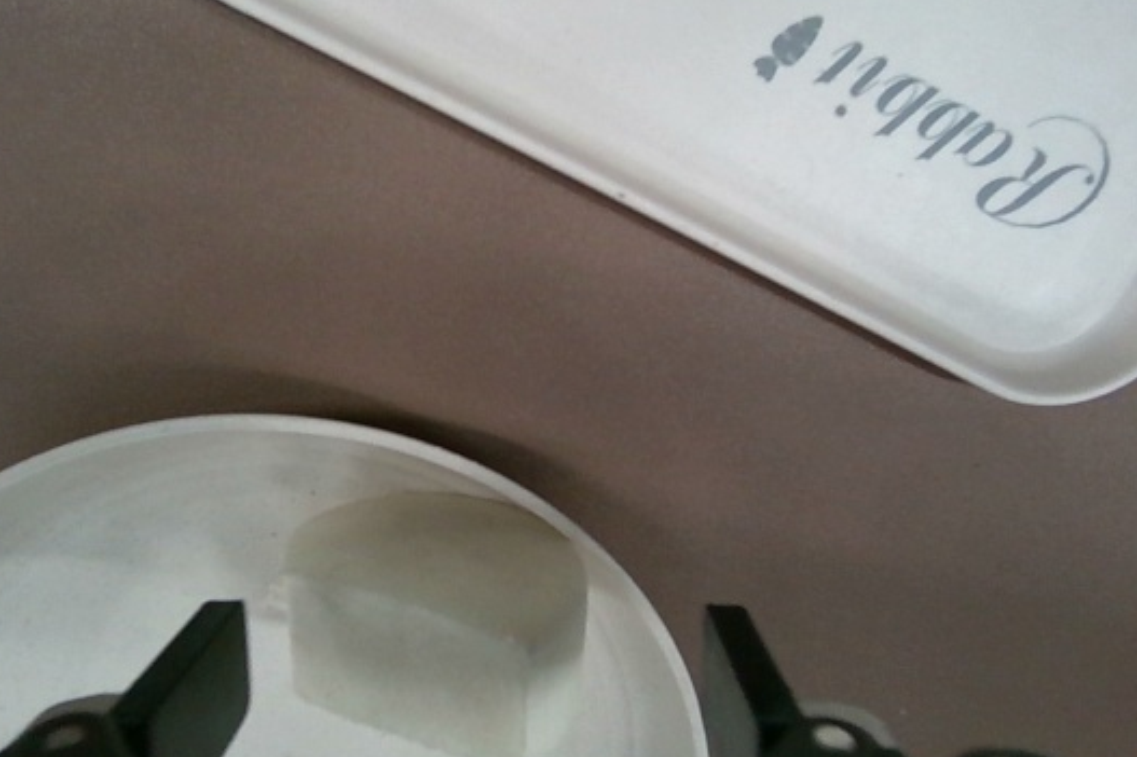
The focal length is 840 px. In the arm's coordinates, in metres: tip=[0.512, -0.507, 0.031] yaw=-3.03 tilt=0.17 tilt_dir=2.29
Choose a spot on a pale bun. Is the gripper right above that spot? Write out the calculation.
Pale bun: at (441, 622)
Going straight down, the gripper lands at: (474, 659)
Gap right in the image ≈ -0.006 m
Gap up in the image ≈ 0.013 m
Image right, in the arm's axes = (cos(yaw), sin(yaw)) = (cos(-3.03), sin(-3.03)) = (-0.994, -0.111)
Image up, in the arm's axes = (-sin(yaw), cos(yaw)) = (0.111, -0.994)
Move = gap right × image right + gap up × image up = -0.006 × (-0.994, -0.111) + 0.013 × (0.111, -0.994) = (0.007, -0.012) m
Target = tip + move = (0.512, -0.507) + (0.007, -0.012) = (0.519, -0.519) m
Distance to move = √(0.007² + (-0.012)²) = 0.014 m
Lined up (within 0.02 m)? 0.014 < 0.02, so yes
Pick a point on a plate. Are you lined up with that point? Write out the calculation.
Plate: at (65, 635)
Going straight down, the gripper lands at: (474, 659)
Gap right in the image ≈ -0.090 m
Gap up in the image ≈ -0.006 m, after correcting for the viewing angle (in raw pixels, the point is above the landing spot)
Image right, in the arm's axes = (cos(yaw), sin(yaw)) = (cos(-3.03), sin(-3.03)) = (-0.994, -0.111)
Image up, in the arm's axes = (-sin(yaw), cos(yaw)) = (0.111, -0.994)
Move = gap right × image right + gap up × image up = -0.090 × (-0.994, -0.111) + (-0.006) × (0.111, -0.994) = (0.089, 0.016) m
Target = tip + move = (0.512, -0.507) + (0.089, 0.016) = (0.601, -0.491) m
Distance to move = √(0.089² + 0.016²) = 0.090 m
Lined up (within 0.02 m)? 0.090 ≥ 0.02, so no
